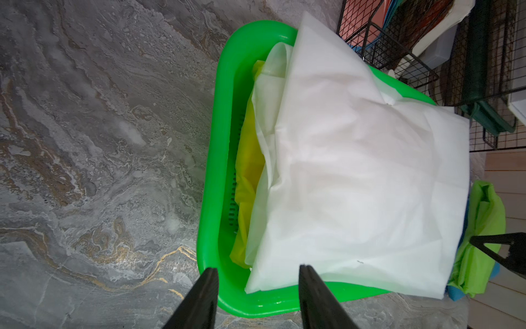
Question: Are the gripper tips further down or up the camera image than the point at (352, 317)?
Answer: up

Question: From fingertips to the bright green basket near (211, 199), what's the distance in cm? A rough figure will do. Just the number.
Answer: 7

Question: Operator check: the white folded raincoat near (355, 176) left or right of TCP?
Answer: right

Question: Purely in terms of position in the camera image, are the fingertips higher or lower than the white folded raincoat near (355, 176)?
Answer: lower

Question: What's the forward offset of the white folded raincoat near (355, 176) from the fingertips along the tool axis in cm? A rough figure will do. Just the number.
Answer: 8

